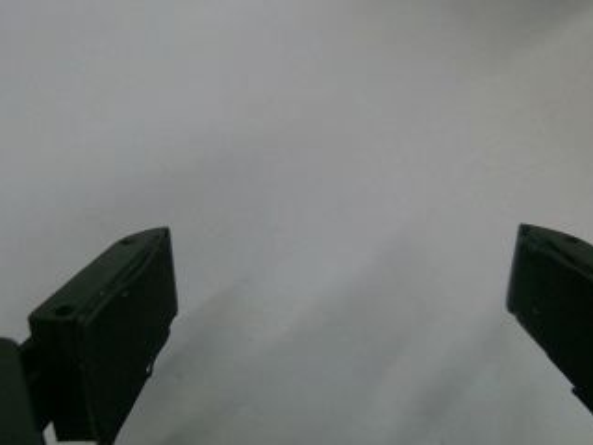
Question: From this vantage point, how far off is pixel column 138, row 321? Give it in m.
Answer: It's 0.075 m away.

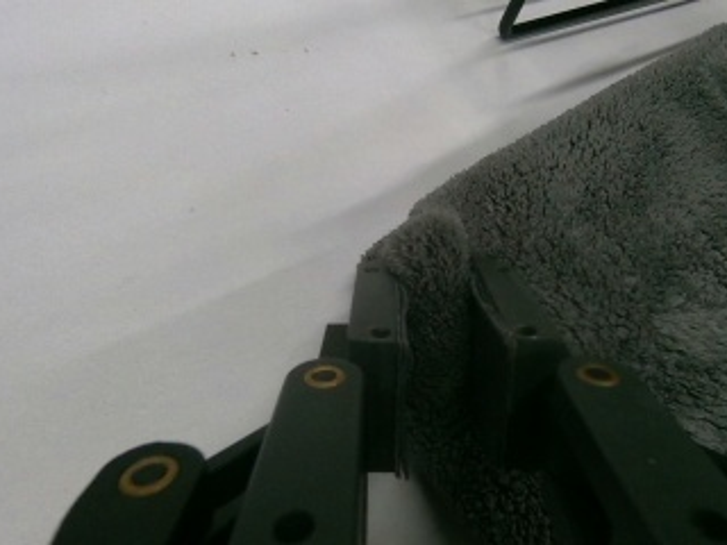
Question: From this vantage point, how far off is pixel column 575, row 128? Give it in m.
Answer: It's 0.107 m away.

